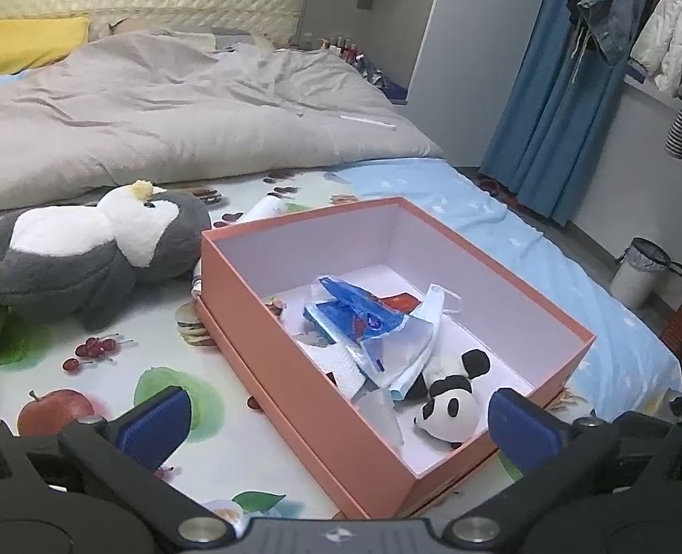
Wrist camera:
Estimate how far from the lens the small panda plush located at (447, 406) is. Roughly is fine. About 44 centimetres
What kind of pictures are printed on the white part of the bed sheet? Fruit and other food
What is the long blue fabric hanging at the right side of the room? It is a curtain.
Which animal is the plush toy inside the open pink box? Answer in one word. Panda
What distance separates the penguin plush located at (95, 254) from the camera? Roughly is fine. About 47 centimetres
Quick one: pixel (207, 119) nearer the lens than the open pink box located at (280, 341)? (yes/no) No
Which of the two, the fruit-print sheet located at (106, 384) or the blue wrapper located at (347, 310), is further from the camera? The blue wrapper
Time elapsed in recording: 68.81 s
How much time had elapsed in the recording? 68.81 s
